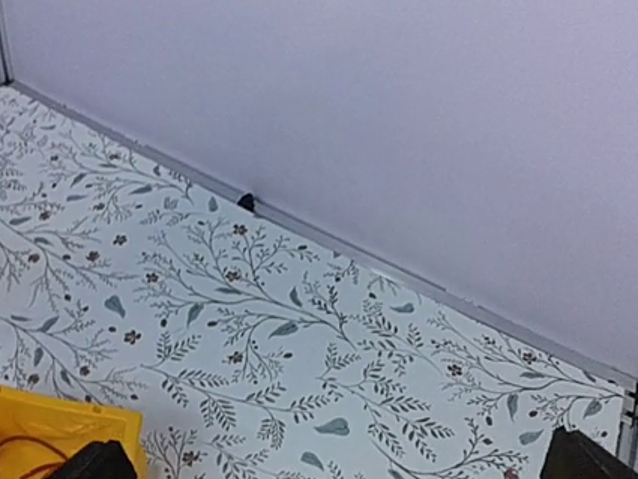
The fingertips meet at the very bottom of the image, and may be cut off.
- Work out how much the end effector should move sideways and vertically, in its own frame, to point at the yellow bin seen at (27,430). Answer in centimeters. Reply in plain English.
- It's 25.2 centimeters to the left and 22.9 centimeters down in the gripper's frame.
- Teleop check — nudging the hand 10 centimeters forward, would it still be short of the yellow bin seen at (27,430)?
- Yes
